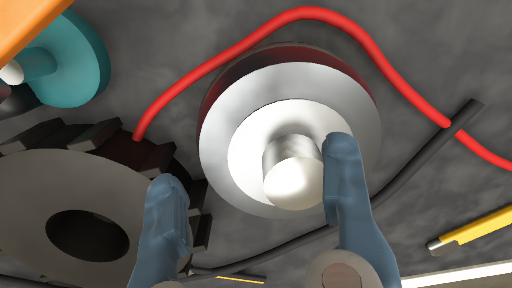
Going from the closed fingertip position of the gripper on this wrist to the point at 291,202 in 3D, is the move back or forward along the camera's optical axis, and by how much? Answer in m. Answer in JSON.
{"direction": "forward", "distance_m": 0.071}

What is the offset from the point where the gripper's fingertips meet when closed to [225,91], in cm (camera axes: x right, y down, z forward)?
(-2.3, -5.7, 7.2)

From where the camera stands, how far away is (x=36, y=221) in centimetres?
27.9

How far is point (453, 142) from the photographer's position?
31.2 centimetres

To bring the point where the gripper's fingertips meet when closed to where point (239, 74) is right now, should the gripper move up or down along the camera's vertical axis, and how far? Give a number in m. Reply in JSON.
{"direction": "up", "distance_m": 0.071}

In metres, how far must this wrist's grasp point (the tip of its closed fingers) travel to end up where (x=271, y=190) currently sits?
0.072

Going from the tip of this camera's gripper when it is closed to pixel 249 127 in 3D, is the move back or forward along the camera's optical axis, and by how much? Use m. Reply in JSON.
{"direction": "forward", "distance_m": 0.080}

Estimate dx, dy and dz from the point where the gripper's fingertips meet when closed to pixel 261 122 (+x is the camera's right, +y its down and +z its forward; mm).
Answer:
(7, -32, 78)

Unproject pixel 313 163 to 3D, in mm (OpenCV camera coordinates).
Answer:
(44, 15, 177)

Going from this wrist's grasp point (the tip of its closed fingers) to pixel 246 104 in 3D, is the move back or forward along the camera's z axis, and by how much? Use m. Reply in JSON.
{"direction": "forward", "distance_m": 0.075}

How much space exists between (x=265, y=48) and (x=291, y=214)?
18.0 cm

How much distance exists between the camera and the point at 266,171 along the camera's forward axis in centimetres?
18.6

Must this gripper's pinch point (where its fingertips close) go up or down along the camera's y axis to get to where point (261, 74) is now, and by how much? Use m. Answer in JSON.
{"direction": "up", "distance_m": 0.070}

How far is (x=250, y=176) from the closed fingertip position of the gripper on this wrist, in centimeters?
10.9

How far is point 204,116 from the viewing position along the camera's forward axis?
20.9 cm

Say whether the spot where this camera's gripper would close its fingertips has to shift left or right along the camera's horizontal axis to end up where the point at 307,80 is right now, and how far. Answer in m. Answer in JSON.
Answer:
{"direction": "right", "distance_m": 0.044}

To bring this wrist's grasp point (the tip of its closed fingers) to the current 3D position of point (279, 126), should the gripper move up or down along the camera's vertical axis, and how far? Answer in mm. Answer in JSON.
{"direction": "up", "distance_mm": 29}

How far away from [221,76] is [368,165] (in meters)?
0.170

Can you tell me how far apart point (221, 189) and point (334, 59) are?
0.166 metres

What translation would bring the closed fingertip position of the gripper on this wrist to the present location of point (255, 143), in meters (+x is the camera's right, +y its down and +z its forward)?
(0.002, -0.014, 0.088)
